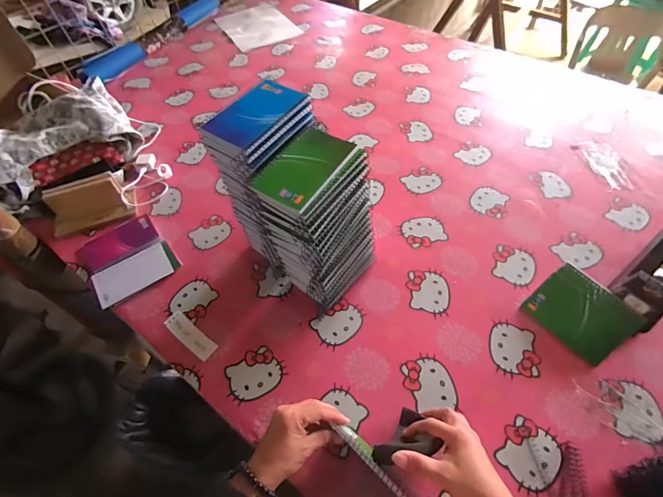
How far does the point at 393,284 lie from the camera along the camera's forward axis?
0.63m

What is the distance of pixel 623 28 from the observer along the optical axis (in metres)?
1.94

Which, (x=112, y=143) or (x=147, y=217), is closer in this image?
(x=147, y=217)

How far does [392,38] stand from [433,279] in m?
0.89

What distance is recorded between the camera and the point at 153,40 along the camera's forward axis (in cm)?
114.3

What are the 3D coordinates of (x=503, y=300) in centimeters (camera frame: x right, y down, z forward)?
(28.9, 8.8, 60.6)

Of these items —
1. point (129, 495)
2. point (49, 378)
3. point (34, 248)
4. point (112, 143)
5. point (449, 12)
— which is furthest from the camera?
point (449, 12)

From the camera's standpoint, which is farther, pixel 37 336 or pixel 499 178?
pixel 37 336

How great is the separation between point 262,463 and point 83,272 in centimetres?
51.2

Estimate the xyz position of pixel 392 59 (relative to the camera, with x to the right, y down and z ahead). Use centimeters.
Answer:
(18.2, -56.2, 106.9)

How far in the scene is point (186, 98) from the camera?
3.278ft

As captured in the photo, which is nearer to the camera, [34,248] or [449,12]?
[34,248]

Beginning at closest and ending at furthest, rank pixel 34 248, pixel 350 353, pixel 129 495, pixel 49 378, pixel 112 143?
pixel 350 353, pixel 34 248, pixel 112 143, pixel 129 495, pixel 49 378

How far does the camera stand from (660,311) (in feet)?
1.71

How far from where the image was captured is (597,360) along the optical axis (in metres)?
0.54

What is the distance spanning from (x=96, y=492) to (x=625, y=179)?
65.71 inches

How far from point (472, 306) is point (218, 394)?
1.403 feet

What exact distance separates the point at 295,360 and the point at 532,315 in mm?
389

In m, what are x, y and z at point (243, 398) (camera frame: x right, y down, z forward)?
(-0.132, 0.224, 0.537)

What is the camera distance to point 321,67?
1.07 m

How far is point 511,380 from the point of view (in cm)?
53.3

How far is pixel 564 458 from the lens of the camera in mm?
468

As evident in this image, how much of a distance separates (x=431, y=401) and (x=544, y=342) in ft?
0.68
